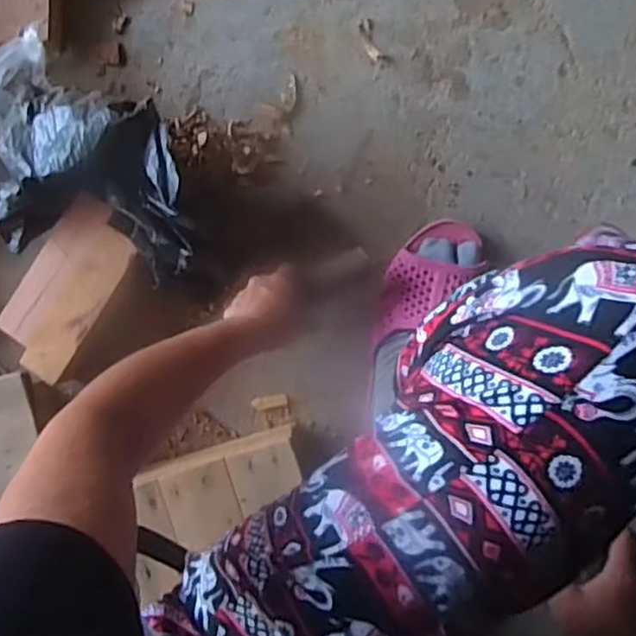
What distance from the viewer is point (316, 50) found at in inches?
30.12

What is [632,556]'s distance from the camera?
0.609 metres

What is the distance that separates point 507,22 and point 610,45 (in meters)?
0.110

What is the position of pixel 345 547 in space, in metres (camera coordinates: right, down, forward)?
(0.012, 0.122, 0.383)

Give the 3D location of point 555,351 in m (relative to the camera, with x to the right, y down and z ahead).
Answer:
(0.102, 0.013, 0.317)

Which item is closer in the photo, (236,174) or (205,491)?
(205,491)

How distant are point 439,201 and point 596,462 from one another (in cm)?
48.6

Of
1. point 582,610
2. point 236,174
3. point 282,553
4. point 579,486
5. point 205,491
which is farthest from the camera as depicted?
point 236,174

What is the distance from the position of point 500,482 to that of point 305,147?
52.2 centimetres

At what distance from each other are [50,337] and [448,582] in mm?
518

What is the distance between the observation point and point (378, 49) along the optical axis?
761mm

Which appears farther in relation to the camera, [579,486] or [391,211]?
[391,211]

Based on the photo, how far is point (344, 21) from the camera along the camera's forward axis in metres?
0.761

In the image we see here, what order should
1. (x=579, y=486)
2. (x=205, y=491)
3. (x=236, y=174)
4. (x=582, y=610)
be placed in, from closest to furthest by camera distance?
(x=579, y=486), (x=582, y=610), (x=205, y=491), (x=236, y=174)

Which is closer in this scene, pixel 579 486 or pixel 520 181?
pixel 579 486

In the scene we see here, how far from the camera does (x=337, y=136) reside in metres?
0.767

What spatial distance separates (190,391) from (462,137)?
44.6 centimetres

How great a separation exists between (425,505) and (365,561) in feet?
0.168

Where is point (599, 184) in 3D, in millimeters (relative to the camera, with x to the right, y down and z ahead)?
(296, -146, 768)

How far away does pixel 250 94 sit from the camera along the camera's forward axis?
768mm

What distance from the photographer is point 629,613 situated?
577 millimetres

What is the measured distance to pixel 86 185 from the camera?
2.262ft

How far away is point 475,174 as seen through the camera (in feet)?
2.509
